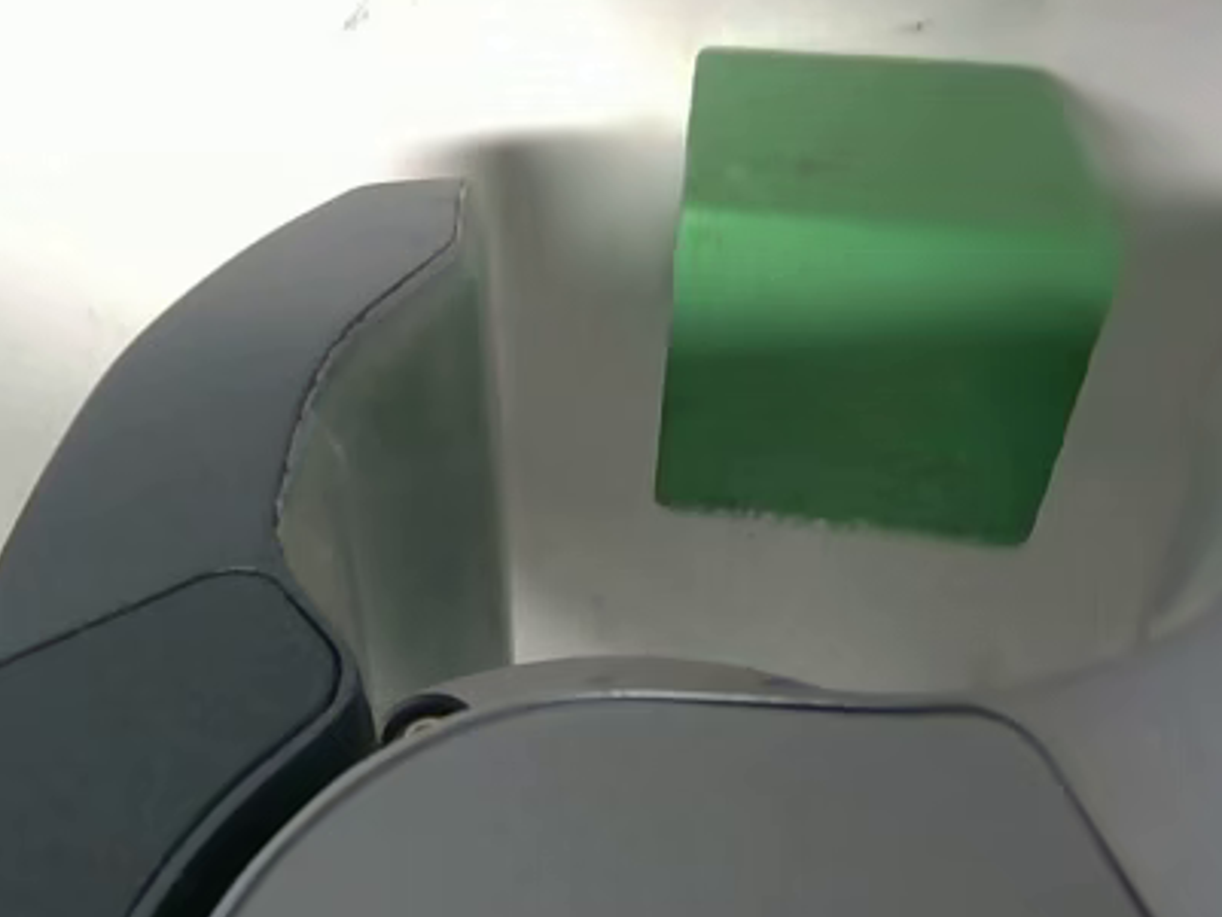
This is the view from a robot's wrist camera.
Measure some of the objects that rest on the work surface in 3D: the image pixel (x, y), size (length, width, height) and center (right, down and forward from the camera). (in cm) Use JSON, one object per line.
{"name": "green cube", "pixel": [894, 281], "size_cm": [3.8, 3.2, 4.7], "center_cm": [2.7, -2.2, 13.2]}

